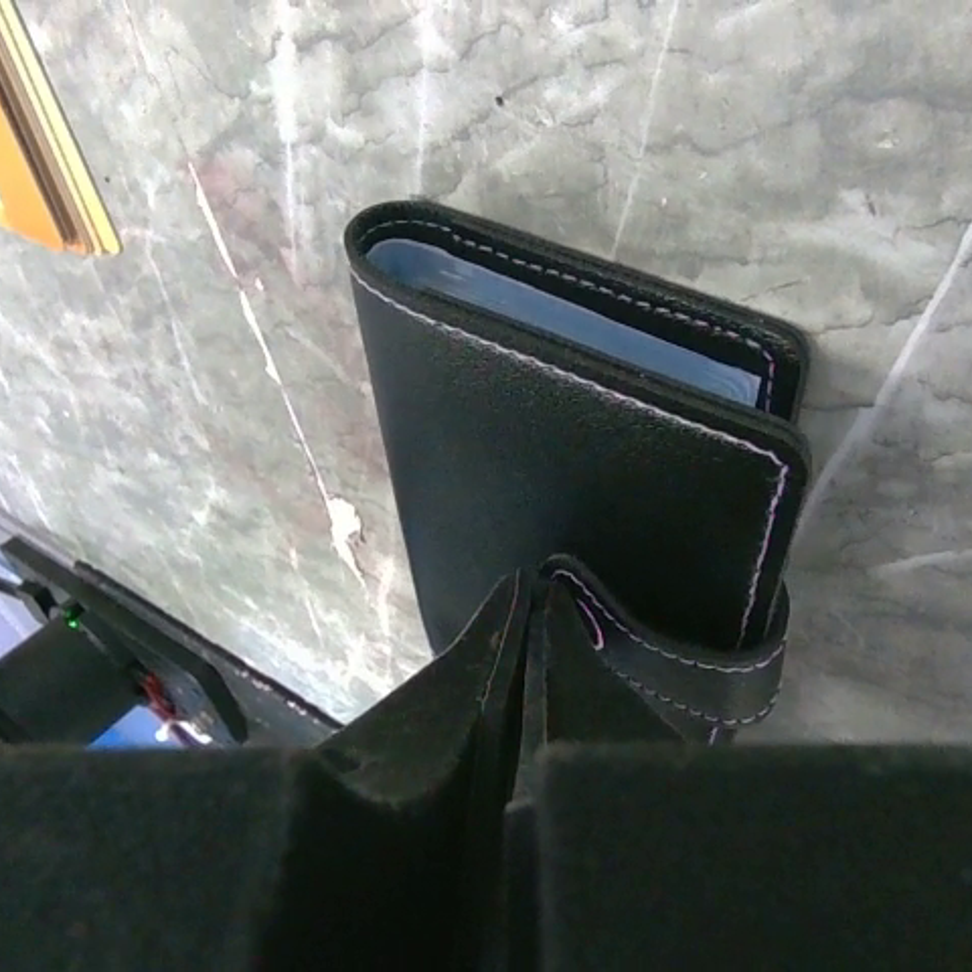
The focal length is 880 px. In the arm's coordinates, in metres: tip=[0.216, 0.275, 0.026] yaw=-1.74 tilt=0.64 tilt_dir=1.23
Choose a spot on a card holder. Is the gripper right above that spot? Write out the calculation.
Card holder: pixel (586, 389)
Spot straight below the gripper: (600, 525)
Gap right in the image ≈ 0.007 m
Gap up in the image ≈ 0.043 m
Image right, in the arm's axes = (cos(yaw), sin(yaw)) = (cos(-1.74), sin(-1.74)) = (-0.168, -0.986)
Image up, in the arm's axes = (-sin(yaw), cos(yaw)) = (0.986, -0.168)
Move = gap right × image right + gap up × image up = 0.007 × (-0.168, -0.986) + 0.043 × (0.986, -0.168) = (0.041, -0.014) m
Target = tip + move = (0.216, 0.275) + (0.041, -0.014) = (0.257, 0.261) m
Distance to move = √(0.041² + (-0.014)²) = 0.043 m
Lined up (within 0.02 m)? 0.043 ≥ 0.02, so no
